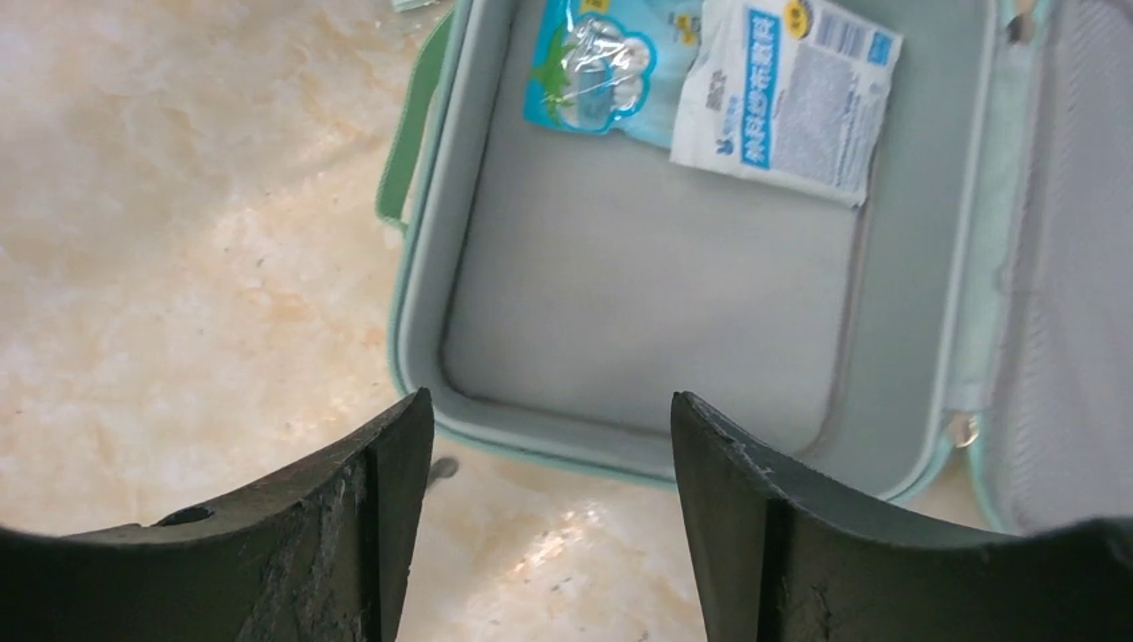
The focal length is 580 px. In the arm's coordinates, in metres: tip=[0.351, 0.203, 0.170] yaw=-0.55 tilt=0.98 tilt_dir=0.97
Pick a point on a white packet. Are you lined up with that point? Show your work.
White packet: pixel (780, 113)
Spot straight below the gripper: (533, 396)
Error right in the picture ≈ 0.119 m
Error up in the picture ≈ 0.139 m
Picture right, in the arm's axes = (cos(yaw), sin(yaw)) = (cos(-0.55), sin(-0.55)) = (0.853, -0.523)
Picture up, in the arm's axes = (-sin(yaw), cos(yaw)) = (0.523, 0.853)
Move = error right · picture right + error up · picture up = 0.119 · (0.853, -0.523) + 0.139 · (0.523, 0.853) = (0.174, 0.056) m
New position = tip + move = (0.351, 0.203) + (0.174, 0.056) = (0.525, 0.259) m
Length of the move = √(0.174² + 0.056²) = 0.183 m
Lined up (within 0.02 m)? 0.183 ≥ 0.02, so no
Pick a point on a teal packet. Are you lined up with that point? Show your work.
Teal packet: pixel (615, 46)
Spot straight below the gripper: (533, 396)
Error right in the picture ≈ 0.037 m
Error up in the picture ≈ 0.171 m
Picture right, in the arm's axes = (cos(yaw), sin(yaw)) = (cos(-0.55), sin(-0.55)) = (0.853, -0.523)
Picture up, in the arm's axes = (-sin(yaw), cos(yaw)) = (0.523, 0.853)
Move = error right · picture right + error up · picture up = 0.037 · (0.853, -0.523) + 0.171 · (0.523, 0.853) = (0.121, 0.127) m
New position = tip + move = (0.351, 0.203) + (0.121, 0.127) = (0.472, 0.330) m
Length of the move = √(0.121² + 0.127²) = 0.175 m
Lined up (within 0.02 m)? 0.175 ≥ 0.02, so no
